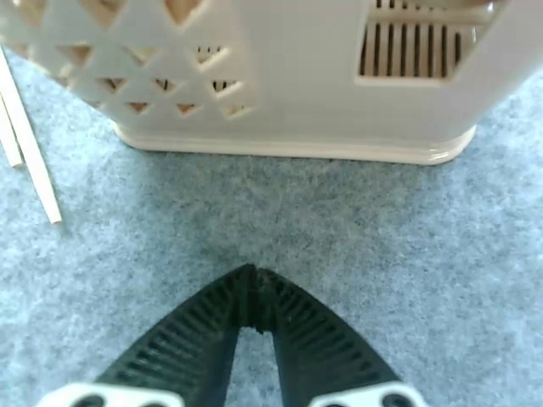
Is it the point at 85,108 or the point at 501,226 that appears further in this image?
the point at 85,108

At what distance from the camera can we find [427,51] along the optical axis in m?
0.14

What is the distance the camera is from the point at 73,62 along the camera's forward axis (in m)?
0.10

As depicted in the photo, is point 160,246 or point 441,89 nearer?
point 441,89

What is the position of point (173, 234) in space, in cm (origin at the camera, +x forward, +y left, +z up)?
(14.9, 4.2, -1.2)

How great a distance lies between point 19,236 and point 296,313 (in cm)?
12.1

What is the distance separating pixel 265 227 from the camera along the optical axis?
0.15 metres

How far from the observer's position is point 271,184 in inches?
5.87

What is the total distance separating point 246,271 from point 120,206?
6.5 cm

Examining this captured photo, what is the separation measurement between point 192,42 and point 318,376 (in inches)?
3.05

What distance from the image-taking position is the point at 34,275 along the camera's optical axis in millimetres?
150

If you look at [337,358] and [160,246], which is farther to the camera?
[160,246]

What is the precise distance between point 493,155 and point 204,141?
109mm

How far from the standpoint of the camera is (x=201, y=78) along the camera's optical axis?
0.10 metres

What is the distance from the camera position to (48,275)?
0.15 metres

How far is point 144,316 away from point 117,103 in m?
0.08

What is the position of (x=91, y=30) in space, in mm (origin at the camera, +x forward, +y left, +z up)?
(84, 41, 38)

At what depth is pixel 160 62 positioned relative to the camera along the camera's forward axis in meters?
0.09

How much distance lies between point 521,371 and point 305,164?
4.08 inches

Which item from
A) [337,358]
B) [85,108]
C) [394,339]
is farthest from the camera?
[85,108]

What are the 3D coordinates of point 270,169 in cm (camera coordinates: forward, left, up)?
(15.0, 0.4, 1.4)

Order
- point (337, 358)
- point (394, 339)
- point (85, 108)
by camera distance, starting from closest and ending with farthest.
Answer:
point (337, 358), point (394, 339), point (85, 108)

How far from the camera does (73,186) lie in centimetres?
15.7
